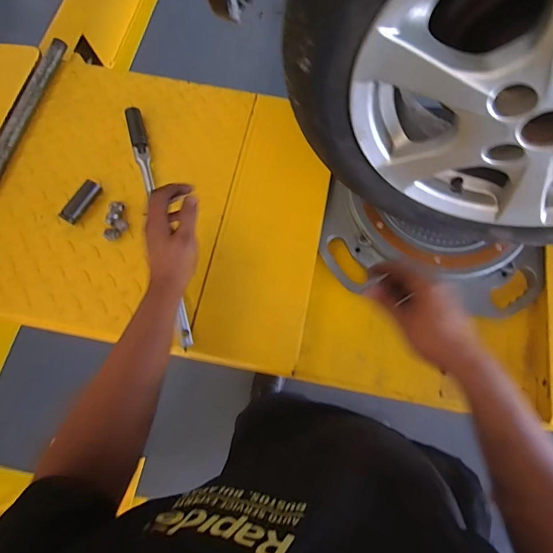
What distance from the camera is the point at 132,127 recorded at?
66.1cm

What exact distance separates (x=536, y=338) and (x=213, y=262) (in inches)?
21.72

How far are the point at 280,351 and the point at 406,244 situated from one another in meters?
0.27

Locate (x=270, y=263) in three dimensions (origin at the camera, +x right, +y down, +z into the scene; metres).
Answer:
(-0.009, -0.024, 0.628)

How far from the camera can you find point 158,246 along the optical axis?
1.581 ft

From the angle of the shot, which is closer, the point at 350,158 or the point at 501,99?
the point at 501,99

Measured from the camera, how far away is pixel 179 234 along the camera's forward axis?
480mm

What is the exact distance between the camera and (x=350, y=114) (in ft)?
1.27

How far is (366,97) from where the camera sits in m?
0.37

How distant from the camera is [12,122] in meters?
0.66

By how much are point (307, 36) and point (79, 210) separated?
19.27 inches

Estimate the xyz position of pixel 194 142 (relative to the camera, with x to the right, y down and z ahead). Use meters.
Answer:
(-0.146, -0.244, 0.665)

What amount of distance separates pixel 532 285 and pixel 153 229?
61.2cm

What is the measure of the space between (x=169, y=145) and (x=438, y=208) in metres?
0.47

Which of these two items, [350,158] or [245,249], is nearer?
[350,158]

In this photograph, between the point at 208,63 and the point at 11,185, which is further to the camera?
the point at 208,63

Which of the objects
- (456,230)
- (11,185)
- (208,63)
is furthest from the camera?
(208,63)

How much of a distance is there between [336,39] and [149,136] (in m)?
0.46

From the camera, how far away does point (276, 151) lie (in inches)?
26.46

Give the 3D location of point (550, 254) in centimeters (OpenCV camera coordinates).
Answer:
(45.6, -3.8, 58.5)

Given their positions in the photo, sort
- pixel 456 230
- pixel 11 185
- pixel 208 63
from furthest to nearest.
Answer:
pixel 208 63 > pixel 11 185 > pixel 456 230

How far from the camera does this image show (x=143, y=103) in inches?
26.83

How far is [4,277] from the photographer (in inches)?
24.74
